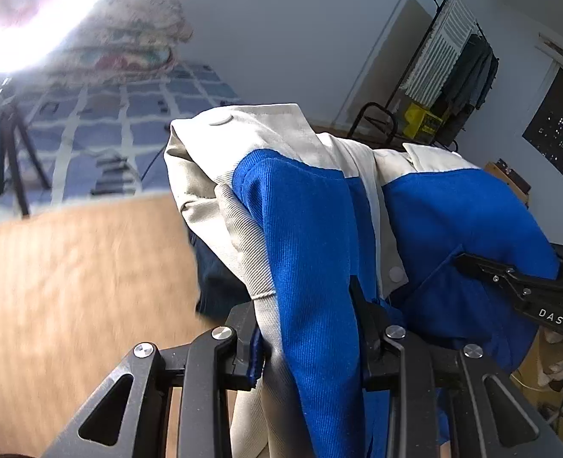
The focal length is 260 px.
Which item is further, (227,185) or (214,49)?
(214,49)

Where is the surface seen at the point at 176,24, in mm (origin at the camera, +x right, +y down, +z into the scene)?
(-363, -646, 609)

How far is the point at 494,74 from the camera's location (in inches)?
57.80

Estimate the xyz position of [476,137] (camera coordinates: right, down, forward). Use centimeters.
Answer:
(224.0, -103.9, 228.3)

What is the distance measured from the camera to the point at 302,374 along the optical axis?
0.07 m

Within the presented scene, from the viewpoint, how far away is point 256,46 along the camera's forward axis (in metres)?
1.27

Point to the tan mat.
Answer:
(62, 288)

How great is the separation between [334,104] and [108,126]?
1.78m

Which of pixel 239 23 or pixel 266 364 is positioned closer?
pixel 266 364

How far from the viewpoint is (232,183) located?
0.10m

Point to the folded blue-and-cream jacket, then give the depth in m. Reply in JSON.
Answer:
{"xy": [314, 245], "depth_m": 0.088}

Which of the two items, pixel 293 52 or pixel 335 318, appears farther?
pixel 293 52

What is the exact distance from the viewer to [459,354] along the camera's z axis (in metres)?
0.06

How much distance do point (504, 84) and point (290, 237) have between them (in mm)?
3452

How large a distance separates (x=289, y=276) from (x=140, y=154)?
52.7 centimetres

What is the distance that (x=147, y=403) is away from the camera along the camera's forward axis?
0.05 meters

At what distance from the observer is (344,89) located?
1.81 m

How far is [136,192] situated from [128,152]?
0.454 feet

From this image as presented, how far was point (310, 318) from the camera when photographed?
0.256ft
